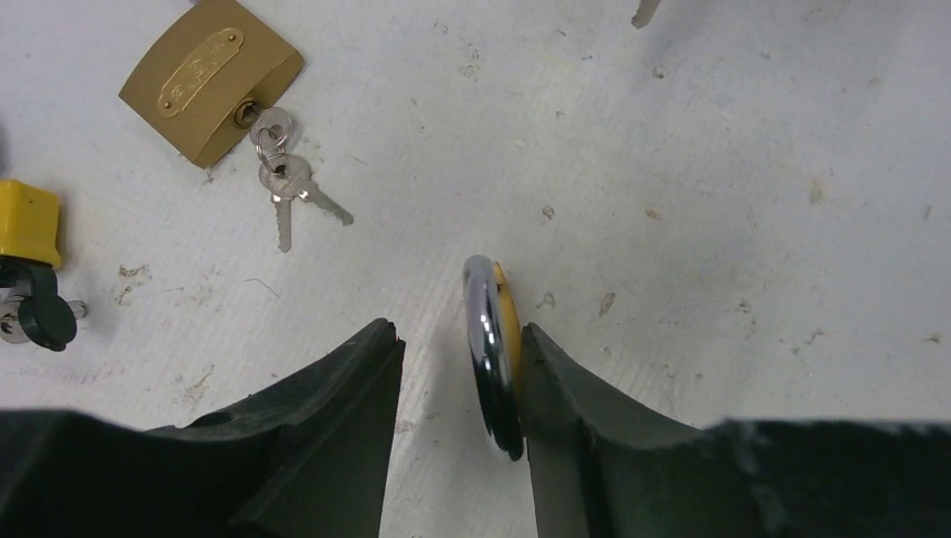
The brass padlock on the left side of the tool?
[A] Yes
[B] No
A
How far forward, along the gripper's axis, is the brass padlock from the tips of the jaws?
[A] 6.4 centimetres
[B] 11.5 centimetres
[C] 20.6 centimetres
B
